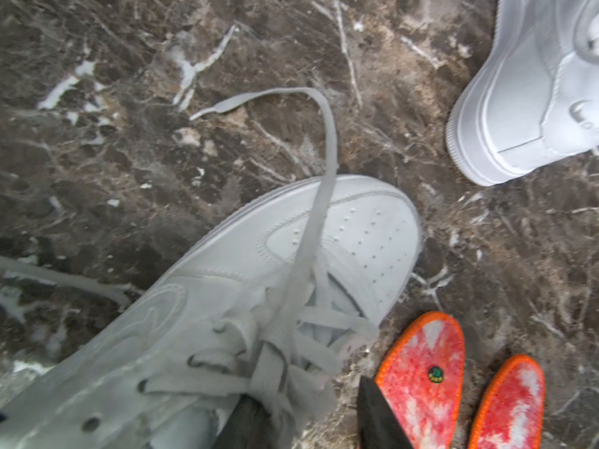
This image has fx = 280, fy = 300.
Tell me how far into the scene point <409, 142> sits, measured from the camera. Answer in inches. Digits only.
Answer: 9.3
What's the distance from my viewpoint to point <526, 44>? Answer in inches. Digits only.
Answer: 7.9
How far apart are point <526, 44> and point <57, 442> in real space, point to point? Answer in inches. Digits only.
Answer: 12.2
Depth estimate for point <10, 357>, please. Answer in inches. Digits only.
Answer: 6.1
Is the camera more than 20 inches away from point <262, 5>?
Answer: no
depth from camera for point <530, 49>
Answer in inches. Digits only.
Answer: 7.6
